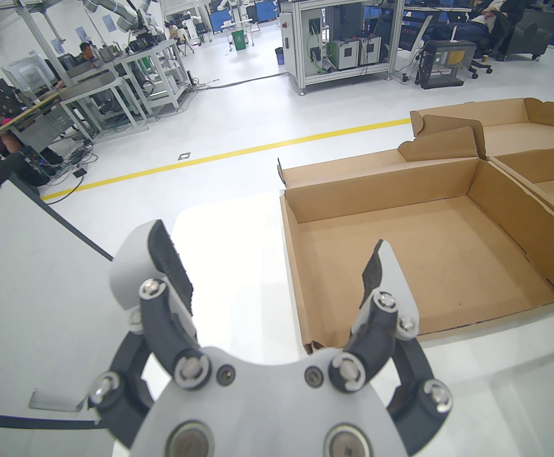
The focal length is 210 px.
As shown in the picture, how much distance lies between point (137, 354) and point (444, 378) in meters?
0.279

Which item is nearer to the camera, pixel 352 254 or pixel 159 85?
pixel 352 254

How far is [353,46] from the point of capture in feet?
7.598

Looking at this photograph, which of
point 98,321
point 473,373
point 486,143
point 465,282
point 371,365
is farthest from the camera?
point 98,321

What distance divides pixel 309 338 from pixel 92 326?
0.503 metres

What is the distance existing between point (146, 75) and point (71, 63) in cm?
126.1

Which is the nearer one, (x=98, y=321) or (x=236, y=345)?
(x=236, y=345)

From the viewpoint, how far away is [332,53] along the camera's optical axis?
97.57 inches

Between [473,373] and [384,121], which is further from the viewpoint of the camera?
[384,121]

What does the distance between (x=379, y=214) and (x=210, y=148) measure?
87.81 inches

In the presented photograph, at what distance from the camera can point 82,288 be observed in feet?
1.427

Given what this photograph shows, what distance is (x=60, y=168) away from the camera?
8.818ft

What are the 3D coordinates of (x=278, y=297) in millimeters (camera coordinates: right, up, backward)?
(13, -93, -295)

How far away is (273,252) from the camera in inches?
13.71

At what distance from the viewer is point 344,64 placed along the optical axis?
2.454 m

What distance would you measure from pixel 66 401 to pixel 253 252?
0.416 metres

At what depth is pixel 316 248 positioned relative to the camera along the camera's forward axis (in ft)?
1.064

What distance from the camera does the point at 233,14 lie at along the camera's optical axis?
203.78 inches

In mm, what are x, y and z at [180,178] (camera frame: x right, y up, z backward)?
(-857, 501, -1956)

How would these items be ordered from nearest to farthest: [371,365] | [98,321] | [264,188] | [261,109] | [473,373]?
[371,365] → [473,373] → [98,321] → [264,188] → [261,109]

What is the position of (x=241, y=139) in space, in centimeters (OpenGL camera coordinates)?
(-31.0, 98.2, -220.8)

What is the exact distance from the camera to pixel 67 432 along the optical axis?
357 mm

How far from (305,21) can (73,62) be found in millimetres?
3632
